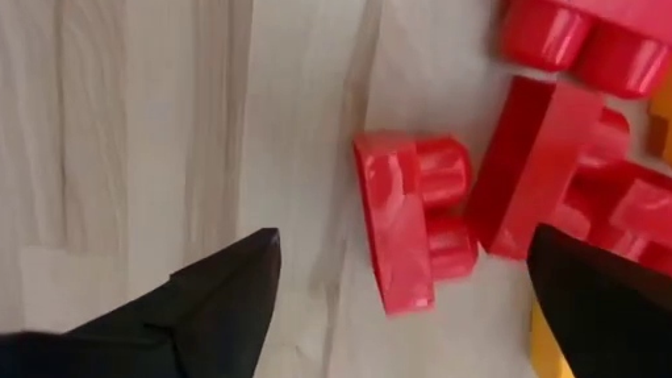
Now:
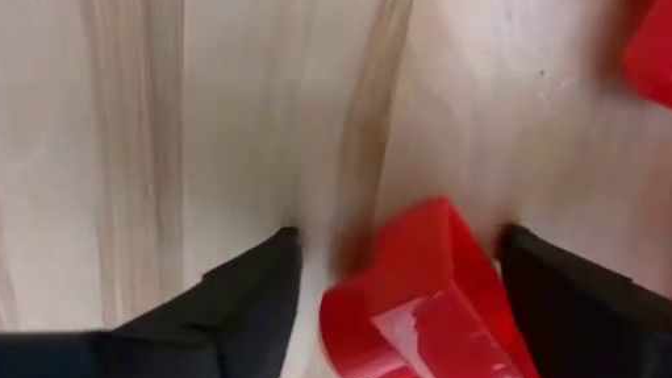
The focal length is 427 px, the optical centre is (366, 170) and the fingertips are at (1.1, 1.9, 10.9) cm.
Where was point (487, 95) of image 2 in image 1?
[426, 65]
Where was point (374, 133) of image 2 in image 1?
[361, 90]
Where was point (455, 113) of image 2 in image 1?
[407, 78]
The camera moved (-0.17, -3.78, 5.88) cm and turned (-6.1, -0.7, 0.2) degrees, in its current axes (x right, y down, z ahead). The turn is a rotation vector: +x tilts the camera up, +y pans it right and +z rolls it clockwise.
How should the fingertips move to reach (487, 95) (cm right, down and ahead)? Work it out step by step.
Same point in image 1: (426, 65)
Lens distortion: small
Without the rotation = (426, 65) rotated by (6.1, 0.7, -0.2) degrees = (433, 15)
Shift in y = 15 - 95 = -80 px
Pixels from centre = 15 - 170 = -155 px
Depth = (focal length × move down - pixels from centre × move ahead) / shift = (427 × (-3.78) - (-155) × 5.88) / (-80) = (-1614.06 - (-911.4)) / (-80) = -702.66 / (-80) = 8.8 cm
Right of the camera = (x - centre x) × depth / focal length = (487 - 366) × 8.8 / 427 = 2.5 cm
Down from the camera = (y - centre y) × depth / focal length = (95 - 170) × 8.8 / 427 = -1.5 cm
From the fingertips = (right, down, depth) - fingertips = (2.5, -1.5, 8.8) - (1.1, 1.9, 10.9) = (1.4, -3.4, -2.1) cm
Between the fingers? no
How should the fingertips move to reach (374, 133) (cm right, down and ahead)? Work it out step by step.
Same point in image 1: (361, 90)
Lens distortion: small
Without the rotation = (361, 90) rotated by (6.1, 0.7, -0.2) degrees = (366, 42)
Shift in y = 42 - 133 = -91 px
Pixels from centre = 42 - 170 = -128 px
Depth = (focal length × move down - pixels from centre × move ahead) / shift = (427 × (-3.78) - (-128) × 5.88) / (-91) = (-1614.06 - (-752.64)) / (-91) = -861.42 / (-91) = 9.5 cm
Right of the camera = (x - centre x) × depth / focal length = (374 - 366) × 9.5 / 427 = 0.2 cm
Down from the camera = (y - centre y) × depth / focal length = (133 - 170) × 9.5 / 427 = -0.8 cm
From the fingertips = (right, down, depth) - fingertips = (0.2, -0.8, 9.5) - (1.1, 1.9, 10.9) = (-0.9, -2.7, -1.4) cm
Between the fingers? no
